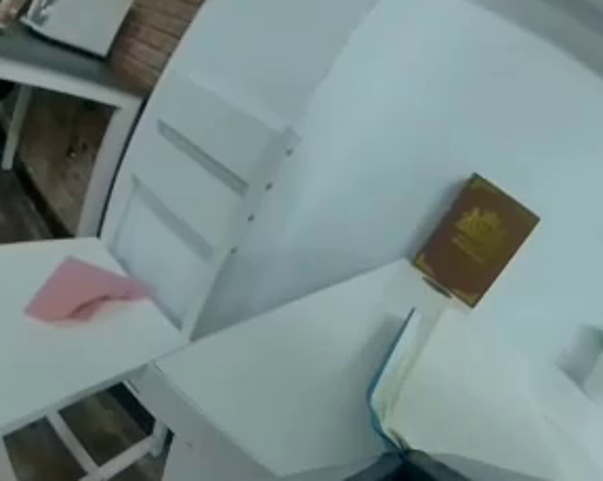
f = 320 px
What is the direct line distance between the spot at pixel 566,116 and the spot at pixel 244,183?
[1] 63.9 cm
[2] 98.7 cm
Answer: [1]
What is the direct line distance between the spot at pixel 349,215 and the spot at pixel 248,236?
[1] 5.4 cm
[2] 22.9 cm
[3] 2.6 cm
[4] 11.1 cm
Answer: [2]
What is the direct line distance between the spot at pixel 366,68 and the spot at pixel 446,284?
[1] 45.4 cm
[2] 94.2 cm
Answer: [1]
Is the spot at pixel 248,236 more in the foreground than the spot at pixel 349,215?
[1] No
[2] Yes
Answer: [2]
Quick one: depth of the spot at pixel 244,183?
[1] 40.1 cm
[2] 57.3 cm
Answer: [2]
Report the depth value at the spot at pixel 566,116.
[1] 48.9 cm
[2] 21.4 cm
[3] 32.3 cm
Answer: [1]
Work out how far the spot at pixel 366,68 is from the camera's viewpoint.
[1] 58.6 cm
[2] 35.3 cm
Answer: [1]
